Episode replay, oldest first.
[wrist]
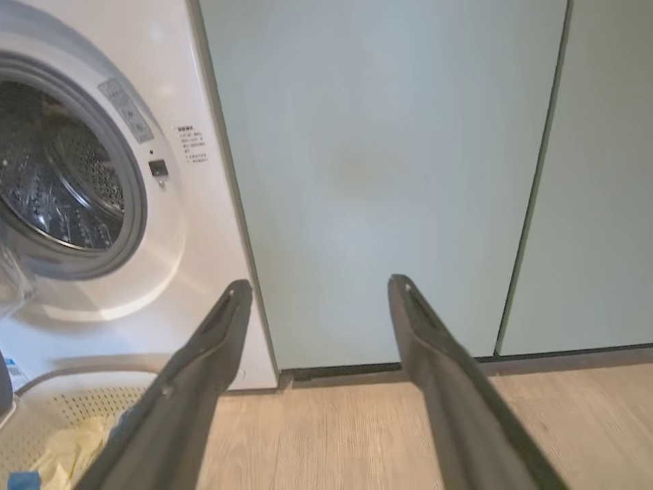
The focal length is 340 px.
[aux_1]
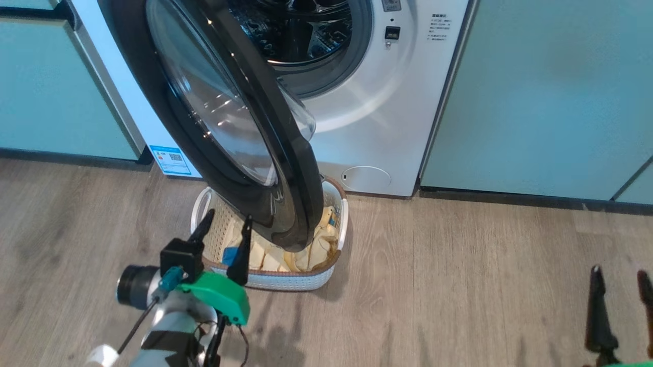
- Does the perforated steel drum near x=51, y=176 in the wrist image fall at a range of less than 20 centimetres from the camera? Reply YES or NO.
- NO
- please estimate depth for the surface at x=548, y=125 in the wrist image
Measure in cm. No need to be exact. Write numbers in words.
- forty-three centimetres
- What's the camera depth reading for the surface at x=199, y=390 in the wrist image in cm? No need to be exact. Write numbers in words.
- eight centimetres
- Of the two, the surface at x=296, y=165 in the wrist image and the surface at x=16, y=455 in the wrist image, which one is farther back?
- the surface at x=16, y=455 in the wrist image
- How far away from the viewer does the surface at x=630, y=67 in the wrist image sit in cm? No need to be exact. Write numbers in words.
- forty centimetres
